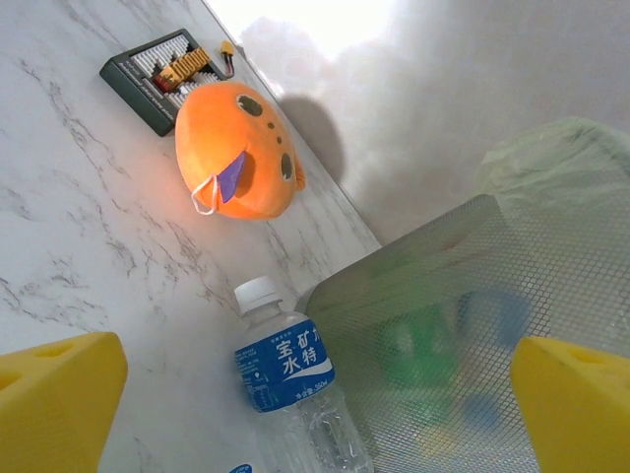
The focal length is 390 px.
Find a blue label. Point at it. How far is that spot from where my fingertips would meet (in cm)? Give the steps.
Where the fingertips would meet: pixel (317, 355), depth ≈ 9.5 cm
Blue label: pixel (285, 367), depth ≈ 25.5 cm
Ahead = object depth − fingertip depth = 25.5 − 9.5 = 16.0 cm
Right of the fingertips ≈ -1.9 cm
Down from the fingertips ≈ 5.8 cm
Total distance = √(ahead² + right² + down²) = √(16.0² + (-1.9)² + 5.8²) = 17.1 cm
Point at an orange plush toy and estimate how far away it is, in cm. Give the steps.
Position in the image: (237, 158)
Opposite edges: (208, 85), (261, 218)
Span in pixels = √((261 − 208)² + (218 − 85)²) = 143 px
True span ≈ 11.1 cm
Depth = focal length × true span ÷ span in pixels = 390 × 11.1 ÷ 143 = 30.3 cm
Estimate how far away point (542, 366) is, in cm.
8.3
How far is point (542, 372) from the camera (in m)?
0.083
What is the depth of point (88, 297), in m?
0.222
